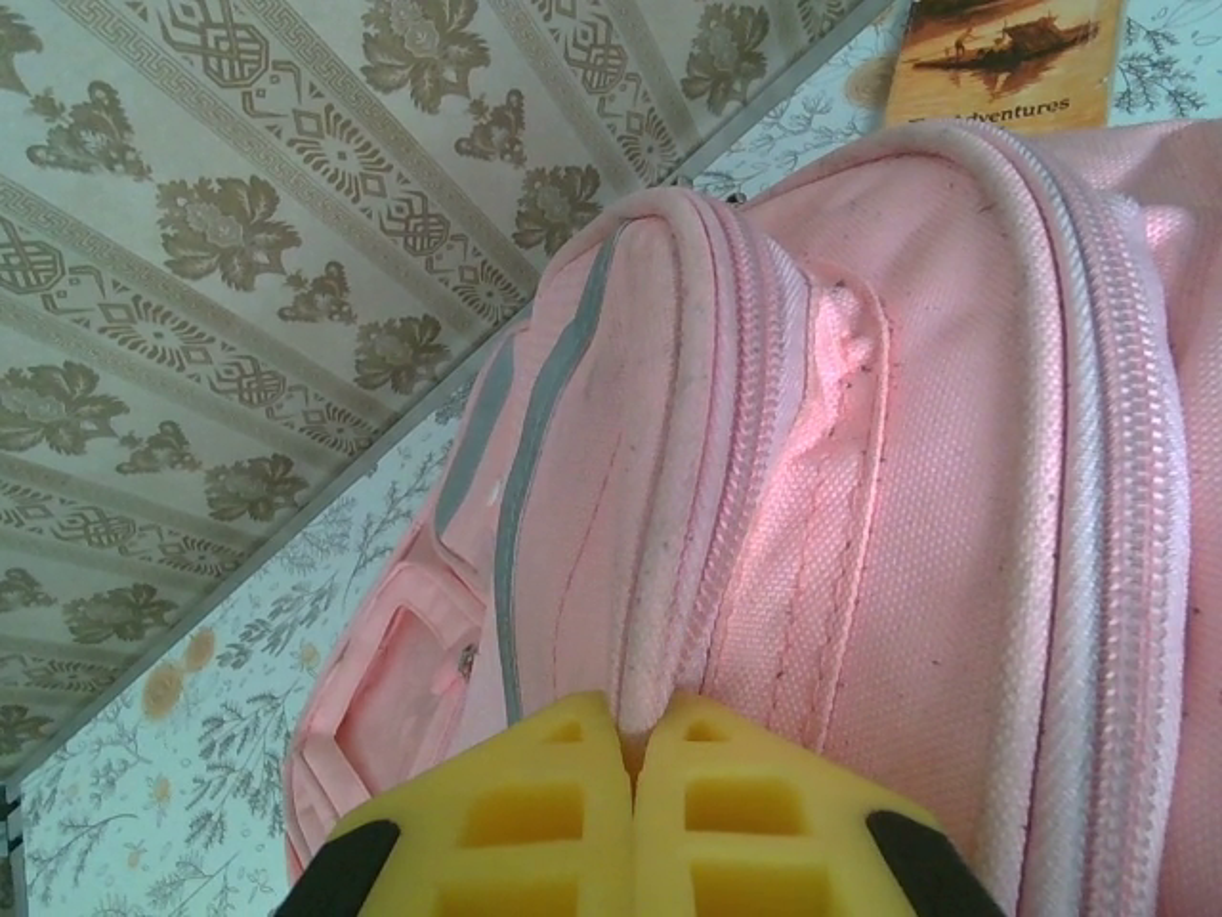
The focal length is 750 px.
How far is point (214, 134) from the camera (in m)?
0.35
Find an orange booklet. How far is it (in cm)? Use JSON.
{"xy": [1020, 65], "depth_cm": 37.0}
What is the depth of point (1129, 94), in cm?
36.6
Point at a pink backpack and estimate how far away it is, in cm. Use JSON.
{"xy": [842, 457], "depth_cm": 9.8}
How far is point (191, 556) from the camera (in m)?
0.53
